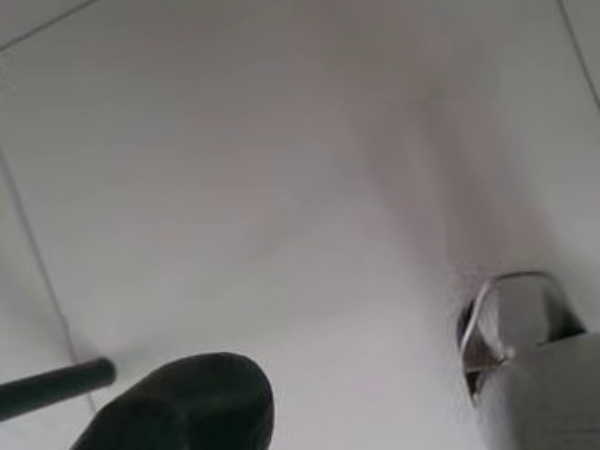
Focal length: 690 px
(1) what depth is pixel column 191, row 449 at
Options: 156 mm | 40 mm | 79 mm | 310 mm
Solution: 79 mm
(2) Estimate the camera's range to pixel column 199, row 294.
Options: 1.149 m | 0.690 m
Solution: 0.690 m
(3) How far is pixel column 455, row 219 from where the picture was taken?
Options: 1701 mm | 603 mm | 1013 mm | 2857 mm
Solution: 603 mm
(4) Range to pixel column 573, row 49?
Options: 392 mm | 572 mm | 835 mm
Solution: 572 mm
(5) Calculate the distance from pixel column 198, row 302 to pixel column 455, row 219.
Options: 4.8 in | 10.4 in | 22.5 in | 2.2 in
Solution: 10.4 in
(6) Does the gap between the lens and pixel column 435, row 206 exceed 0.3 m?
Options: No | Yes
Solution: Yes
